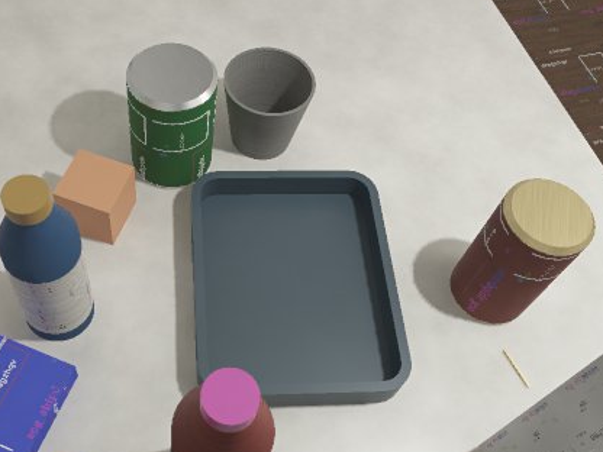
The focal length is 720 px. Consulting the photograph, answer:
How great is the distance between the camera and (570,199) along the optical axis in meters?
0.545

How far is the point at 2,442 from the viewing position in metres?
0.478

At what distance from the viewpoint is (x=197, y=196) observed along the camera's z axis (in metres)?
0.609

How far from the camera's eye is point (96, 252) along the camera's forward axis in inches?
23.46

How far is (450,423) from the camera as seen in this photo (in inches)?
22.26

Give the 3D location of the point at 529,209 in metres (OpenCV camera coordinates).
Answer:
(0.161, -0.011, 0.534)

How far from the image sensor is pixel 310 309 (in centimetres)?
59.6

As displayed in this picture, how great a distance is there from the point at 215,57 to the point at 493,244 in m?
0.351

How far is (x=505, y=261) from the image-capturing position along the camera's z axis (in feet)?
1.797

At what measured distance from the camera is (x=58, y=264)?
0.458m

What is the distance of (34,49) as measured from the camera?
27.91 inches

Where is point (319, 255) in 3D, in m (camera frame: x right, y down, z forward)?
(0.015, 0.026, 0.626)

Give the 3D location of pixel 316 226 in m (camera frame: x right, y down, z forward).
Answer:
(0.013, 0.001, 0.642)
